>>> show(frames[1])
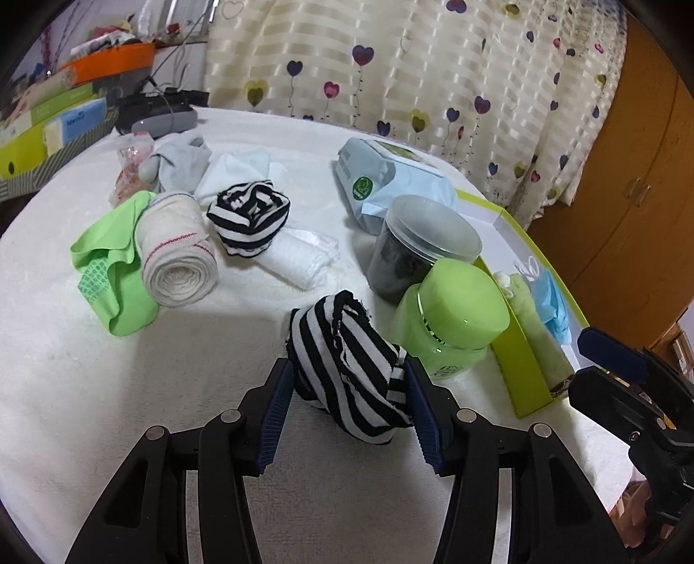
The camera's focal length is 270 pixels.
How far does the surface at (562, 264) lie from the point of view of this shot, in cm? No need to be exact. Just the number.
79
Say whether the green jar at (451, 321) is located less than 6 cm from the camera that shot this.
no
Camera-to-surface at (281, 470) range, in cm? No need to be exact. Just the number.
10
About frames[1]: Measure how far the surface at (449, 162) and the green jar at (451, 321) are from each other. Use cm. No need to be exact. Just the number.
87
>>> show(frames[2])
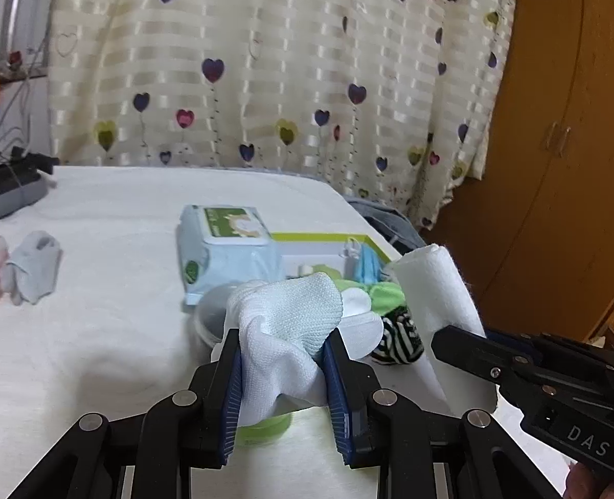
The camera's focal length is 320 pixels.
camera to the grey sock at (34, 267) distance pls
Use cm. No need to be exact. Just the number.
22
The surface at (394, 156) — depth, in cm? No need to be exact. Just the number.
98
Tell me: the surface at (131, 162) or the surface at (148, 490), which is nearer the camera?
surface at (148, 490)
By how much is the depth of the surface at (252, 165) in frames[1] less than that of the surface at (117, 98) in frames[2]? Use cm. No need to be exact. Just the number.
36
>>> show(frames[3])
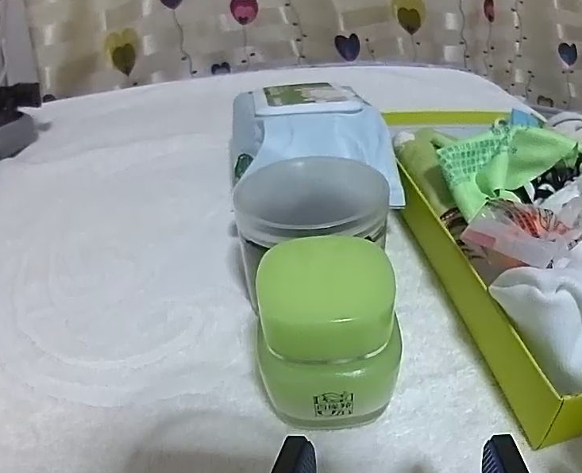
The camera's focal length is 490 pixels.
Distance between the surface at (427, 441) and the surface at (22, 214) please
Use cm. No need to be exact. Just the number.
34
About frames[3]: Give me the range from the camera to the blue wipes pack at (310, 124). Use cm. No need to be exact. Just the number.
27
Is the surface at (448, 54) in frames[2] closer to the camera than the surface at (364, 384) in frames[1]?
no
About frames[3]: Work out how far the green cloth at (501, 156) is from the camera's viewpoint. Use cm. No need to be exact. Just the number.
24
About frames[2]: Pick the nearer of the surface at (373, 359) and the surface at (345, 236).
surface at (373, 359)
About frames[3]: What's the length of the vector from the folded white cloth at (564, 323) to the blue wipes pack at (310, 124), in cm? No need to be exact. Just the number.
17
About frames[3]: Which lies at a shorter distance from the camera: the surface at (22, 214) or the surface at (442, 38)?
surface at (22, 214)
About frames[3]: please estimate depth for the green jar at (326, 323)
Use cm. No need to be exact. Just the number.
15
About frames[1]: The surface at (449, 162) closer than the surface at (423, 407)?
no
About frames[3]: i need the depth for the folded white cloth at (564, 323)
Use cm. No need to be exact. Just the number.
15
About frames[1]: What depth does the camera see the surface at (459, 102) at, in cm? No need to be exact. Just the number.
58
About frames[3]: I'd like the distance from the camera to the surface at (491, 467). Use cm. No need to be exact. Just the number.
9
